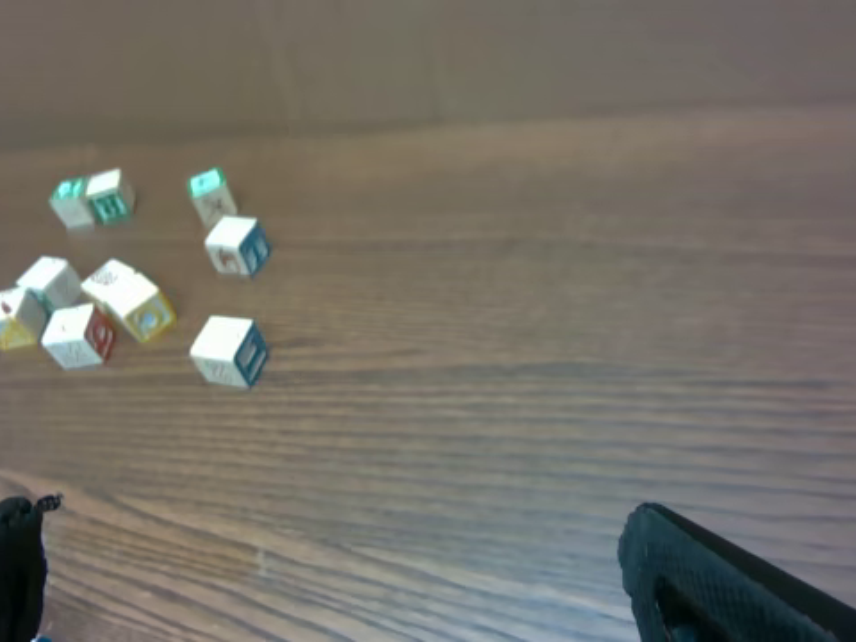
From the wrist camera, does the whitish bone cube at [79, 329] show up left or right of the gripper?
left
The gripper tips — how far from the whitish football cube at [230, 350]?
9.6 inches
How far away does the whitish bone cube at [79, 329] sit from the point where this was shot?
14.7 inches
